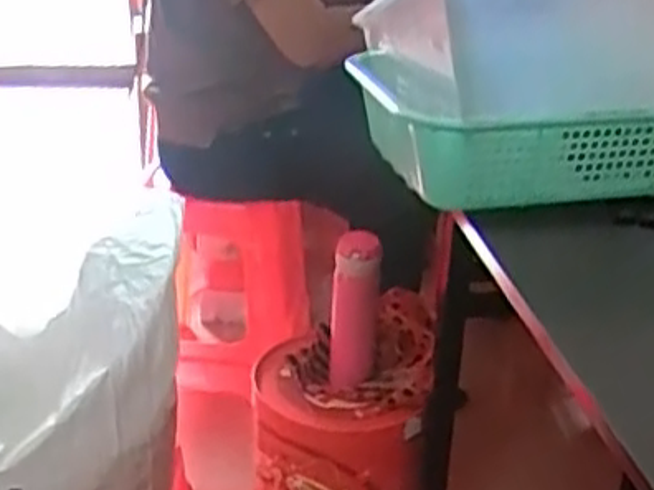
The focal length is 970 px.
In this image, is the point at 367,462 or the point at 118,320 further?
the point at 367,462

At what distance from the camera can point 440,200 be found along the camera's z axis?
37.01 inches

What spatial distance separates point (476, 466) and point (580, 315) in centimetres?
79.4

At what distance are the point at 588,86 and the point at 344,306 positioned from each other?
445mm

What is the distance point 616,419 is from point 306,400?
41.7 centimetres

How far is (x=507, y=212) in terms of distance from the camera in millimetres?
922

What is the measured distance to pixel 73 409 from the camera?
0.86m

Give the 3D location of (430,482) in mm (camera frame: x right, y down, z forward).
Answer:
(135, 311, 1271)

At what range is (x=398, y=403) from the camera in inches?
49.63

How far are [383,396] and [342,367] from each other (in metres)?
0.09

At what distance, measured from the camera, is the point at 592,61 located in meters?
1.00

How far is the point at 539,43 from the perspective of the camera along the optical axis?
964 millimetres

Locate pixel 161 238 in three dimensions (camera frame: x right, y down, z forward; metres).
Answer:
(-0.165, -0.007, 0.964)

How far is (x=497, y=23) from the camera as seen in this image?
92.0 cm

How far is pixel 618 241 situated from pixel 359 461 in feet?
1.60

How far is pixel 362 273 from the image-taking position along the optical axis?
1.25m

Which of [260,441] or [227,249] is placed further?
[227,249]

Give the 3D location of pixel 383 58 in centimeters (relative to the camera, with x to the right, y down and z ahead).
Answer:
(6.4, -20.9, 108.5)

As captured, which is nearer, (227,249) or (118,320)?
(118,320)

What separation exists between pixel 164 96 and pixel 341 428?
1.993ft

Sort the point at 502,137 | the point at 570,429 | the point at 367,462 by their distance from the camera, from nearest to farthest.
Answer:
the point at 502,137 < the point at 367,462 < the point at 570,429

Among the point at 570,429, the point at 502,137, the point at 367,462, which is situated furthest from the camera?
the point at 570,429

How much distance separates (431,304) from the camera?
4.347 feet
